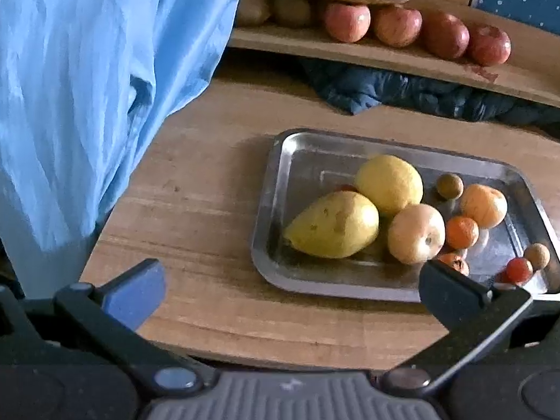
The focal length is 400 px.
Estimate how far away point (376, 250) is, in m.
0.329
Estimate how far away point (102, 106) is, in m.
0.285
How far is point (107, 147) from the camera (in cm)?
29.8
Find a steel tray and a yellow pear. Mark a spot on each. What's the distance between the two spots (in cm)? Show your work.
Steel tray: pixel (308, 163), depth ≈ 41.0 cm
Yellow pear: pixel (341, 224), depth ≈ 29.1 cm
Difference in the image plane ≈ 5.0 cm
Depth difference = 41.0 - 29.1 = 11.9 cm
Distance = √(difference in the image plane² + depth difference²) = √(5.0² + 11.9²) = 12.9 cm
